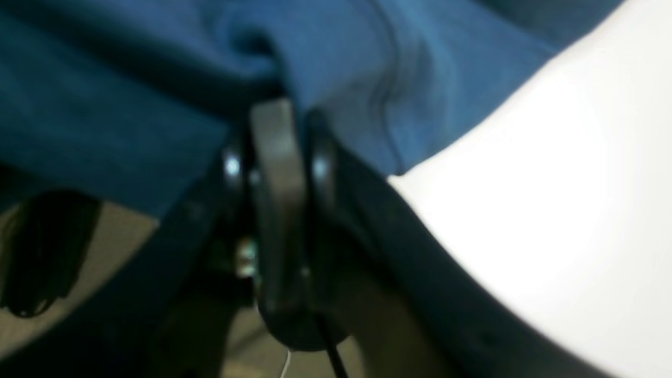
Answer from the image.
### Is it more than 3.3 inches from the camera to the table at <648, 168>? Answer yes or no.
yes

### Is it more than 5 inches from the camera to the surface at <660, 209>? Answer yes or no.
yes

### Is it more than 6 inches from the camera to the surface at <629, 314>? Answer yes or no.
yes

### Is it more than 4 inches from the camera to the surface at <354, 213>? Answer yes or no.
no

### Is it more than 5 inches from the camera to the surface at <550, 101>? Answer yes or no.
yes

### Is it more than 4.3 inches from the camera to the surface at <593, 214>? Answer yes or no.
yes

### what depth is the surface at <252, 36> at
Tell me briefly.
The depth is 4.6 inches.

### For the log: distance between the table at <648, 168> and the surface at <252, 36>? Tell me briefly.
They're about 5.8 inches apart.

